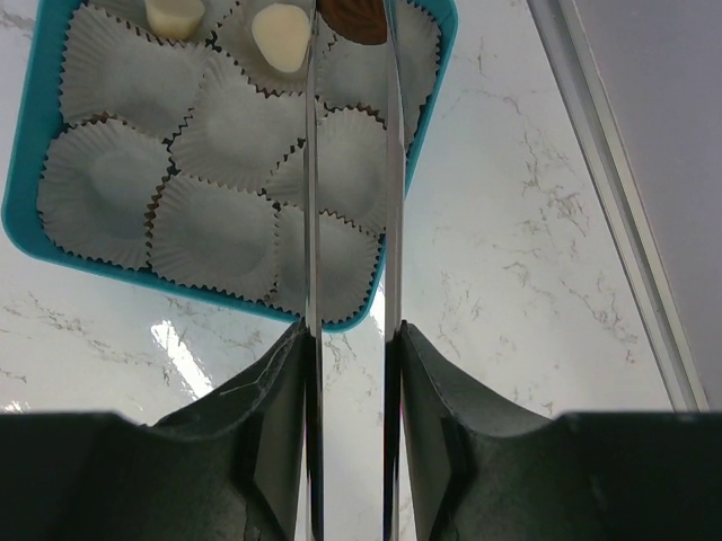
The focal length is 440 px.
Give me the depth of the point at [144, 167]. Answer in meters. 0.258 meters
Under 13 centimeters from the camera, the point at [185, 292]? no
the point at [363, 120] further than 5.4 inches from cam yes
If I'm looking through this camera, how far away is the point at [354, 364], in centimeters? 29.8 centimeters
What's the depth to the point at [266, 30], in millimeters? 234 millimeters
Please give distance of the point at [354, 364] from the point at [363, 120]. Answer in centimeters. 15.6 centimeters
